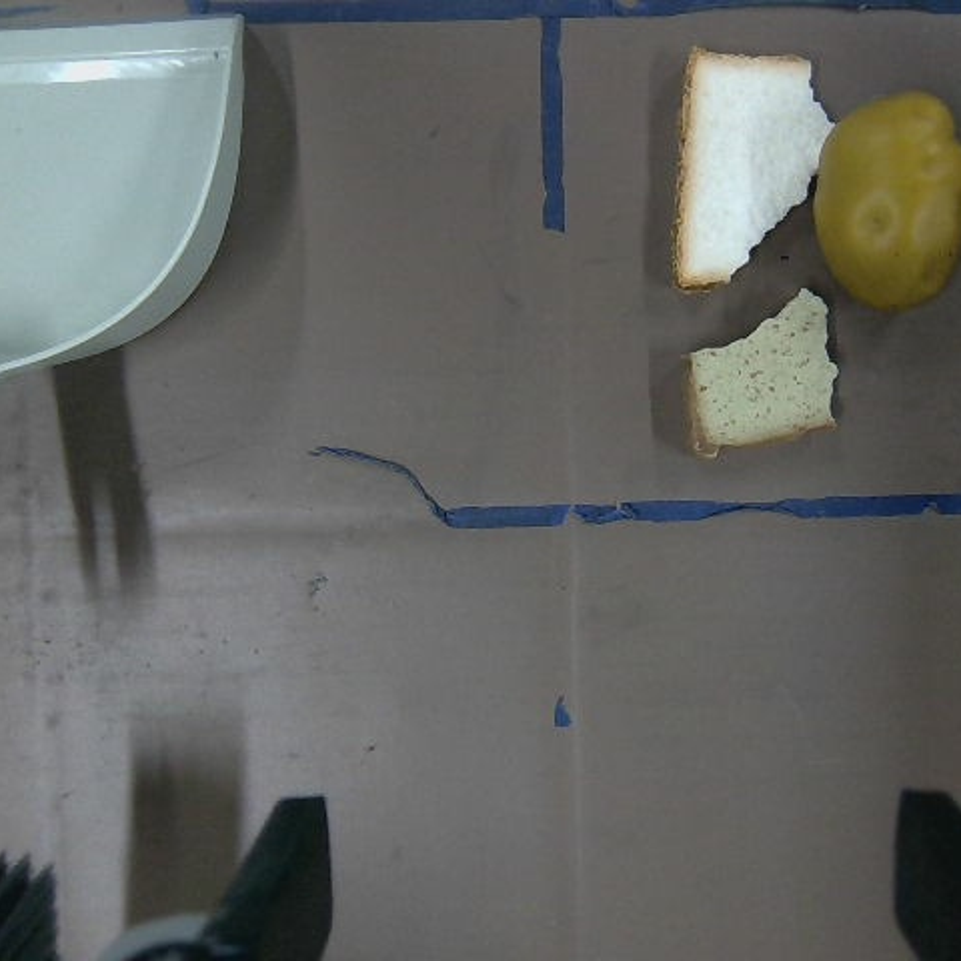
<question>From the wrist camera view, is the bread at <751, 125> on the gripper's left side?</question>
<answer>no</answer>
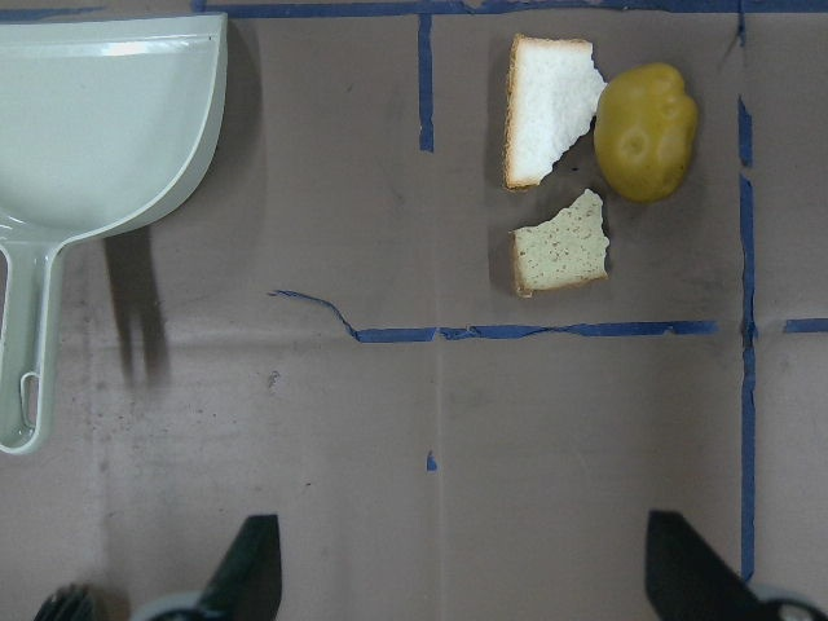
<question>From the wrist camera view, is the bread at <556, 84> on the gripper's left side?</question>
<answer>no</answer>
